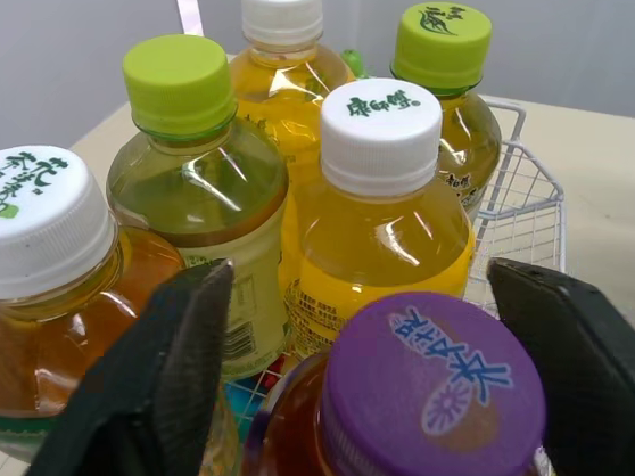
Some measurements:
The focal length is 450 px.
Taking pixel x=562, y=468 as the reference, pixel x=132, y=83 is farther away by 46 millimeters.
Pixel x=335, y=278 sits 127 millimeters from the camera.
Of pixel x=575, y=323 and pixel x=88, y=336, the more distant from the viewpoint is pixel x=88, y=336.
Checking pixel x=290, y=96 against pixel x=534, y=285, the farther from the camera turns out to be pixel x=290, y=96.
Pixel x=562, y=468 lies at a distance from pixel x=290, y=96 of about 149 millimeters.
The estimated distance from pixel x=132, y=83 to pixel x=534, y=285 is 112 millimeters.
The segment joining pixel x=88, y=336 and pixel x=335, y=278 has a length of 64 millimeters.
